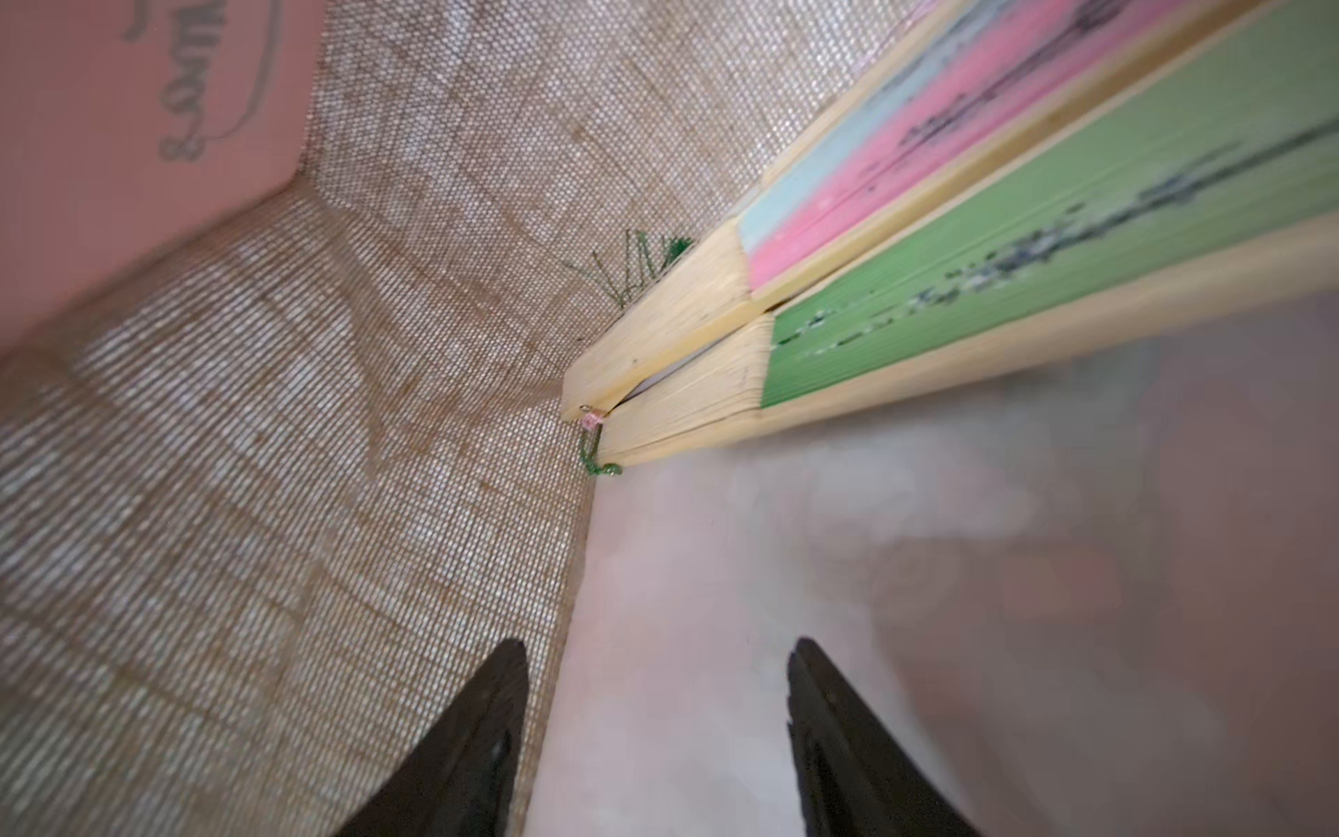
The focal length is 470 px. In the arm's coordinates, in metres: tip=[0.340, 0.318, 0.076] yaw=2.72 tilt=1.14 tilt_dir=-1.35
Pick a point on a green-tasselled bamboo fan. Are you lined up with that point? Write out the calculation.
Green-tasselled bamboo fan: at (648, 263)
Where the gripper would land, going straight down: (781, 655)
Error right in the picture ≈ -0.053 m
Error up in the picture ≈ 0.137 m
Picture right, in the arm's axes = (cos(yaw), sin(yaw)) = (cos(2.72), sin(2.72)) = (-0.912, 0.409)
Picture up, in the arm's axes = (-sin(yaw), cos(yaw)) = (-0.409, -0.912)
Move = error right × picture right + error up × picture up = -0.053 × (-0.912, 0.409) + 0.137 × (-0.409, -0.912) = (-0.008, -0.147) m
Goal = tip + move = (0.340, 0.318) + (-0.008, -0.147) = (0.332, 0.171) m
Distance to move = √((-0.008)² + (-0.147)²) = 0.147 m
Lined up (within 0.02 m)? 0.147 ≥ 0.02, so no
